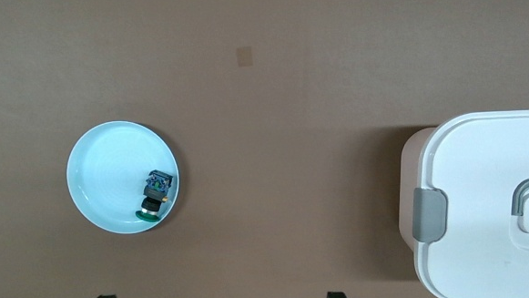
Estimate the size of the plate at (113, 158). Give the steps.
Actual span: about 18.4 cm
Edges: (122, 121), (122, 233)
Span in the image = 233 - 121 = 112 px
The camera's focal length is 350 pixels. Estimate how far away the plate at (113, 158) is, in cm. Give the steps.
Distance from the camera = focal length * actual span / span in the image = 350 * 18.4 / 112 = 57.5 cm
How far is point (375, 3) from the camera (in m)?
0.529
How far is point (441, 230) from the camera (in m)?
0.415
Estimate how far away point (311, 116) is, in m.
0.557
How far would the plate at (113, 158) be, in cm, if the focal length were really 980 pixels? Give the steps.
Distance from the camera = focal length * actual span / span in the image = 980 * 18.4 / 112 = 161.0 cm
